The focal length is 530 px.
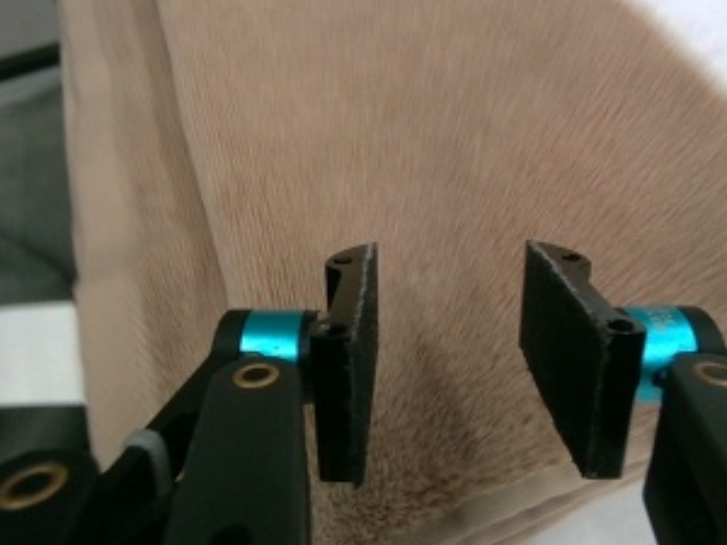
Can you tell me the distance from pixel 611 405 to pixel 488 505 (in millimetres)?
68

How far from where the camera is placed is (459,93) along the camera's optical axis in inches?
8.04

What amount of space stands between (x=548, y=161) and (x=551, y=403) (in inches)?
4.65

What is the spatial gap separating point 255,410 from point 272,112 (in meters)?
0.16

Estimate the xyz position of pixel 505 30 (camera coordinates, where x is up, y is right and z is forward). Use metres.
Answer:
(0.104, 0.061, 0.221)

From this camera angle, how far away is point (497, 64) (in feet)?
0.69

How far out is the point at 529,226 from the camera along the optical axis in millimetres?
171

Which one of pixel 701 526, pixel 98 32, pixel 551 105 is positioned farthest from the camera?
pixel 98 32

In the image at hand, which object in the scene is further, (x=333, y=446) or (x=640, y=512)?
(x=640, y=512)

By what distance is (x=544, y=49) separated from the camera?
0.701ft

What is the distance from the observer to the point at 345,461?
77 mm

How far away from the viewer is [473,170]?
0.18 m

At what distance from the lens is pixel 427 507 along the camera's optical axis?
5.13 inches

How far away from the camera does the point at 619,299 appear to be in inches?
6.07

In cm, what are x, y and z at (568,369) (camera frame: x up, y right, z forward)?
(-1.6, 3.3, 8.3)

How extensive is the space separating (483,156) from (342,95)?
0.201 feet

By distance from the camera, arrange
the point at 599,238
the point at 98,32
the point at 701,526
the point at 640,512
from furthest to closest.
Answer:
the point at 98,32 > the point at 599,238 > the point at 640,512 > the point at 701,526

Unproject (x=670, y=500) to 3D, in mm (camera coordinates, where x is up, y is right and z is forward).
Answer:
(-30, 40, 66)

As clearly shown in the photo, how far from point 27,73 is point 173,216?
1387 mm

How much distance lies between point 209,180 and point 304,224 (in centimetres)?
4.2

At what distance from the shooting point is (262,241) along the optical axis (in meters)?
0.17

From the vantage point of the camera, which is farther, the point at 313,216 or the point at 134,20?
the point at 134,20

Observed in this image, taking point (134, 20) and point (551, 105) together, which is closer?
point (551, 105)
